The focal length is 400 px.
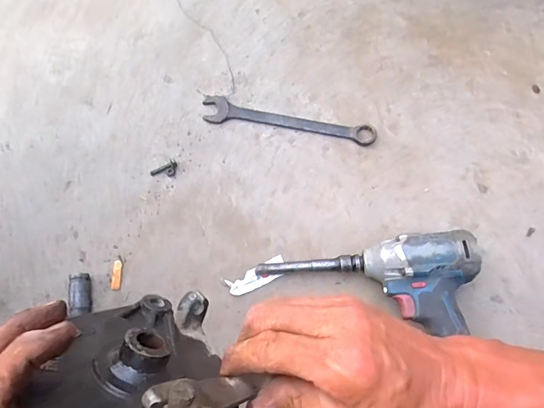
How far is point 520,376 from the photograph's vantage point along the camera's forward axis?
239 mm

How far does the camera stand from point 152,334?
0.243m

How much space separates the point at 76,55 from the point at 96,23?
6.2 centimetres

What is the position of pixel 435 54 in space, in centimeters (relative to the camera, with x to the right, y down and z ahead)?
(24.6, -22.5, 60.8)

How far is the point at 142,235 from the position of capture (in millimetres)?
534

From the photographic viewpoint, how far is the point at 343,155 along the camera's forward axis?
56.2 centimetres

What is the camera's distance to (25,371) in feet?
0.607

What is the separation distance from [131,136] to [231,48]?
20.1cm

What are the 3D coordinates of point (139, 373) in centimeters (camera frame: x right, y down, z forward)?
(-7.4, 9.4, 22.5)

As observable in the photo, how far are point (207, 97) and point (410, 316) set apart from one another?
39.8 centimetres

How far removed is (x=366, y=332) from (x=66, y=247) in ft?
1.456

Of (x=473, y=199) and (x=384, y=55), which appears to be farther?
(x=384, y=55)

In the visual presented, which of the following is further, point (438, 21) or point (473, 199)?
point (438, 21)

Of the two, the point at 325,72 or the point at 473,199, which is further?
the point at 325,72

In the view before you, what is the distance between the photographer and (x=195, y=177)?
0.557 m

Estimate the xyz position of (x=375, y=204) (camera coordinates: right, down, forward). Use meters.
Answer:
(0.139, 0.001, 0.543)

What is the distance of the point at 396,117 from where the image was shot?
1.913 ft

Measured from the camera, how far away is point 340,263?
49.0 cm

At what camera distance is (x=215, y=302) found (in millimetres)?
499

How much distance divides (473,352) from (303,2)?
57.0 cm

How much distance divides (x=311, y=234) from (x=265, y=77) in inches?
9.77
